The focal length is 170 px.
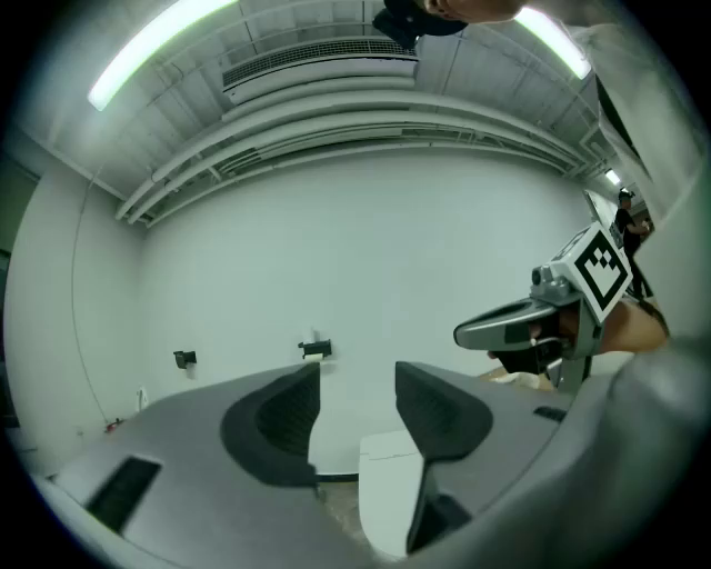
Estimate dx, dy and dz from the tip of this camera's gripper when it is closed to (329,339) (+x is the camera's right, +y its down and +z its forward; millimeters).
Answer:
(-172, 281, 848)

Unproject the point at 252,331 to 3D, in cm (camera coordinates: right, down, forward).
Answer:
(-68.0, 31.7, 97.0)

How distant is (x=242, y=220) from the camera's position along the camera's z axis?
1124 millimetres

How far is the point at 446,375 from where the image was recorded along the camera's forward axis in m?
0.083

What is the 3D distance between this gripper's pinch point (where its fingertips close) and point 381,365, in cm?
93.4

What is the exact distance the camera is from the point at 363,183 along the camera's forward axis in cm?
115.7

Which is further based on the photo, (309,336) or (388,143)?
(388,143)

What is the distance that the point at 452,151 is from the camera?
1238 millimetres

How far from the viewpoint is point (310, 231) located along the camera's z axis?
108.7 centimetres

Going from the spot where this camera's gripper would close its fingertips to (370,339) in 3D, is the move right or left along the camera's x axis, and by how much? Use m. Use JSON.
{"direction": "right", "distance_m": 0.071}

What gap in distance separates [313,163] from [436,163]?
105.0 centimetres

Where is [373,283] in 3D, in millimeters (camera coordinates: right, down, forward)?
(102, 4, 1016)

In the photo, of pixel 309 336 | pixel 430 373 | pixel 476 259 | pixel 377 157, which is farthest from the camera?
pixel 377 157

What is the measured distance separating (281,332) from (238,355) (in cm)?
37.5

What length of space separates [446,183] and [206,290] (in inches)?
81.70

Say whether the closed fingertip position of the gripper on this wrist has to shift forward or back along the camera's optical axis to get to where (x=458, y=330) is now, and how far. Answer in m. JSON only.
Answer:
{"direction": "forward", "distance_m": 0.065}

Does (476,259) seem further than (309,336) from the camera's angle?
Yes

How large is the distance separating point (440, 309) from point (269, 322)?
1.082 metres

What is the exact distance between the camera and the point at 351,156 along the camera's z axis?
1218 millimetres

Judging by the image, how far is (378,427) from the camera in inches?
33.59

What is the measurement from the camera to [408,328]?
37.94 inches

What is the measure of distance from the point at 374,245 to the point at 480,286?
784 mm

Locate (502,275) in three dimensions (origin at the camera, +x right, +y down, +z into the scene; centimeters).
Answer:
(108.1, -6.1, 101.5)

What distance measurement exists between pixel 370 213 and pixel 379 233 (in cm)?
16.5

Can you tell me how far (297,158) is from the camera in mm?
1127

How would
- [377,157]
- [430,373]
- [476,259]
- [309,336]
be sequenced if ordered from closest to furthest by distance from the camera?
[430,373] → [309,336] → [476,259] → [377,157]

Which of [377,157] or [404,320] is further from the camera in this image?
[377,157]
